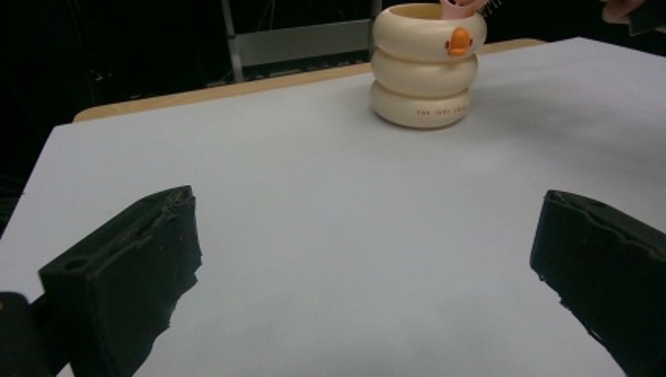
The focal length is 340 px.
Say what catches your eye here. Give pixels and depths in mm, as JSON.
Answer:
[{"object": "small orange duck bill", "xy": [457, 41], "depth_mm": 281}]

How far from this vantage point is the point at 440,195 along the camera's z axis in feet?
0.838

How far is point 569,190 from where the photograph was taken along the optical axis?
0.258 m

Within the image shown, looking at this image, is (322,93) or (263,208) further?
(322,93)

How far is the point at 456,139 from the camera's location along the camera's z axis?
32.2cm

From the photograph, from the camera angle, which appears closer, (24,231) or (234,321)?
(234,321)

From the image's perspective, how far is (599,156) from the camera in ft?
0.969

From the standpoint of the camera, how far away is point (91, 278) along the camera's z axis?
0.055 m

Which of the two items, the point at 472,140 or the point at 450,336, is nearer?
the point at 450,336

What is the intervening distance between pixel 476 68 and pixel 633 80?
0.275 metres

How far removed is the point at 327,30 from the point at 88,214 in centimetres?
176.2

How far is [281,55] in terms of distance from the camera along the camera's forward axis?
5.792ft

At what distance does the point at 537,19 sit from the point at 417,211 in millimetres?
1137

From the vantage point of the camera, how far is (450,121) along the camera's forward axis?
0.333m

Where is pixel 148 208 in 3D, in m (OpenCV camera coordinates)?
(-0.041, 0.004, 0.075)

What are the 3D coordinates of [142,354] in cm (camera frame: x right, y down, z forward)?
(-3.7, 3.2, 6.6)

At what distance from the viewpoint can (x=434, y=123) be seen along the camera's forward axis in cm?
32.8

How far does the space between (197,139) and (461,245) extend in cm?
25.6
